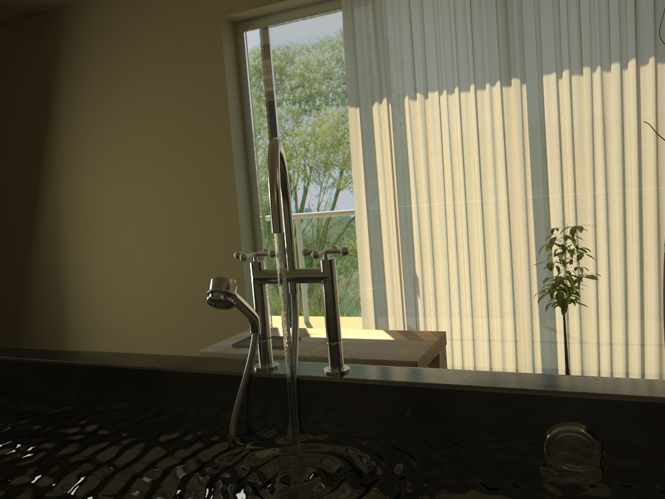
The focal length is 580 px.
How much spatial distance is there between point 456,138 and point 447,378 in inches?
89.0

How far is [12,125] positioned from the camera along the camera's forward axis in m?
4.59

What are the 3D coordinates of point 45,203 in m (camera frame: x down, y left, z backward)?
(-0.29, 2.26, -4.53)

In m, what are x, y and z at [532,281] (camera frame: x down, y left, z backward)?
(0.21, -1.05, -3.02)

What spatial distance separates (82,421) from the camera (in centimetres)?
130

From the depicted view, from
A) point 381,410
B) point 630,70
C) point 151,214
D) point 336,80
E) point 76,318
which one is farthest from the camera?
point 76,318

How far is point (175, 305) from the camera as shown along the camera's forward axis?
4085mm

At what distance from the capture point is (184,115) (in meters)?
3.89

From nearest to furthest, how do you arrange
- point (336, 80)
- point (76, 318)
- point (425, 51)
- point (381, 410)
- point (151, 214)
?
point (381, 410) < point (425, 51) < point (336, 80) < point (151, 214) < point (76, 318)

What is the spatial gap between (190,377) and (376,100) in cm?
238

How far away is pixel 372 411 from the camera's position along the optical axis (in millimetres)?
1077

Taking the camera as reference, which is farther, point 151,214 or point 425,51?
point 151,214

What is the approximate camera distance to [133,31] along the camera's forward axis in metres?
4.00

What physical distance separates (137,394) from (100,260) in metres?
3.29

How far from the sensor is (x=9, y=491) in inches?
39.1

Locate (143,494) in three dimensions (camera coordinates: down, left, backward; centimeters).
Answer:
(42, 31, -95)

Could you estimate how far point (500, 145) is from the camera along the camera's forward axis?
303cm

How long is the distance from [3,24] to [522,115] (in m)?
4.01

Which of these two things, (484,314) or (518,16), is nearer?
(518,16)

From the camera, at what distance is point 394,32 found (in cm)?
320

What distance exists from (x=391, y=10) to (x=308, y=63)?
685 mm

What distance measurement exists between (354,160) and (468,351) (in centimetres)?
127

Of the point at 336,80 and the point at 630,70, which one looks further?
the point at 336,80
